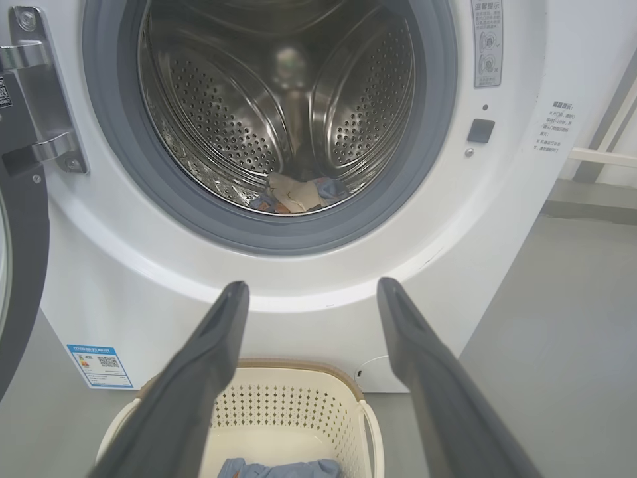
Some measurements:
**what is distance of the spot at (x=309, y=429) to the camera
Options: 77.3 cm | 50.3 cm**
50.3 cm

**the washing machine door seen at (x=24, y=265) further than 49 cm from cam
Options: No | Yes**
No

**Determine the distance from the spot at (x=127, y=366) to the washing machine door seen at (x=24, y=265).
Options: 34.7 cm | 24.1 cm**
24.1 cm

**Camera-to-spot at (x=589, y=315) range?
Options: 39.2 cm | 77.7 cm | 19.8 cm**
77.7 cm

